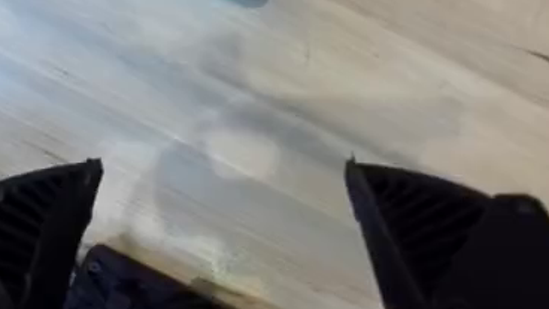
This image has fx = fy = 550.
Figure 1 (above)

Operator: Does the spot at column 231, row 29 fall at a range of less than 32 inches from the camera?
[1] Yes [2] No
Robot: 1
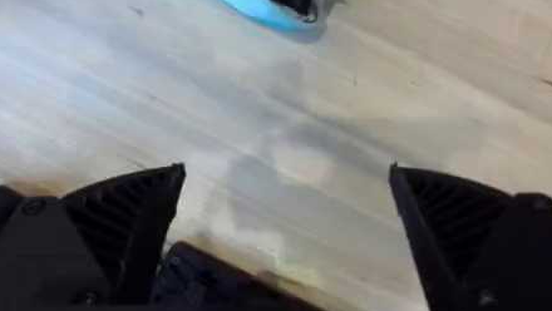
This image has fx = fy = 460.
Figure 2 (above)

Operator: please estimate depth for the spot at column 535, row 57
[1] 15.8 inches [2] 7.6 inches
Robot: 1
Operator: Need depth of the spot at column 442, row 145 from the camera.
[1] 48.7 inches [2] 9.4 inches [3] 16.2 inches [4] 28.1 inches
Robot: 3
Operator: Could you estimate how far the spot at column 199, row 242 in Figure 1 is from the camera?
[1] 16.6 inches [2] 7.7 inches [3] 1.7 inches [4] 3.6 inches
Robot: 1
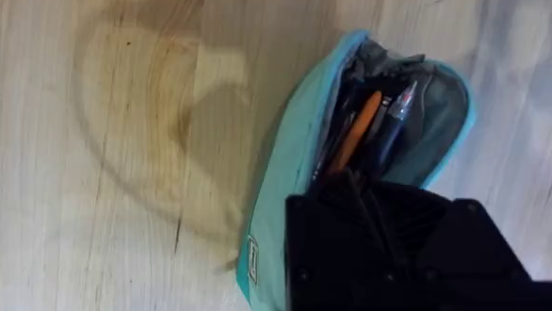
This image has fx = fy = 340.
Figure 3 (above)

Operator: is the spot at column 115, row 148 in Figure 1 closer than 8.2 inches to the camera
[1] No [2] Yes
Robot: 1
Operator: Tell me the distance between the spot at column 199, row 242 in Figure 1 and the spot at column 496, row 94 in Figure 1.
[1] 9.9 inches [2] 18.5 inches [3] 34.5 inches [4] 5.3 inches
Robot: 1
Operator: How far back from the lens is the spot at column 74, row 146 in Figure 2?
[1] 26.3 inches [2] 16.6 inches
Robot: 2
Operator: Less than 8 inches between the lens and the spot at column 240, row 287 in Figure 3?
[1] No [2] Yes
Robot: 1
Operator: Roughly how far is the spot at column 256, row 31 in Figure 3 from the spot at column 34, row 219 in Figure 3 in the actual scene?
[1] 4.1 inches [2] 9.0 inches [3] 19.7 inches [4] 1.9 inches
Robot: 2
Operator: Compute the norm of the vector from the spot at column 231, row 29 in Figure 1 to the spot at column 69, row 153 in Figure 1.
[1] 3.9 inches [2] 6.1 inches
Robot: 2
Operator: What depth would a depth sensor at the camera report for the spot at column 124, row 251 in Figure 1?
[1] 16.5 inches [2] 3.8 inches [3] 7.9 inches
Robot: 1
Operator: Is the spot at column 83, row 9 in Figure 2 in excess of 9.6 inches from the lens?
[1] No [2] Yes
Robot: 2
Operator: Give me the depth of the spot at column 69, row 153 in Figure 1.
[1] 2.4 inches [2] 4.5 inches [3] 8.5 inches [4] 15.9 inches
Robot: 4
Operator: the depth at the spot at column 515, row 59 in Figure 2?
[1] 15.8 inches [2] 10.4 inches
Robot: 1
